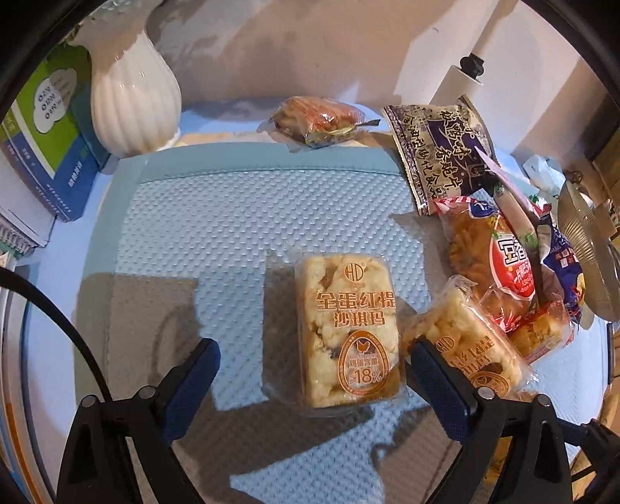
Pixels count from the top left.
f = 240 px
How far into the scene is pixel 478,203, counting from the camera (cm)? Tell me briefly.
The range from the camera to pixel 478,203 is 13.4 centimeters.
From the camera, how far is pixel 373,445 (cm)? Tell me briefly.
Pixel 373,445 lies at roughly 10.9 centimeters from the camera.
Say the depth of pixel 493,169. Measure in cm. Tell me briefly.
Looking through the camera, pixel 493,169 is about 13.8 centimeters away.
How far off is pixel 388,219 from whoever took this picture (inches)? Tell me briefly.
Along the camera's viewing axis, pixel 388,219 is 6.8 inches out.
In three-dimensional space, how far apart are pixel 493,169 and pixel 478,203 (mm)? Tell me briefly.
distance from pixel 493,169 to pixel 478,203 is roughly 46 millimeters
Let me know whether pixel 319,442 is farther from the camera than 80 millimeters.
yep
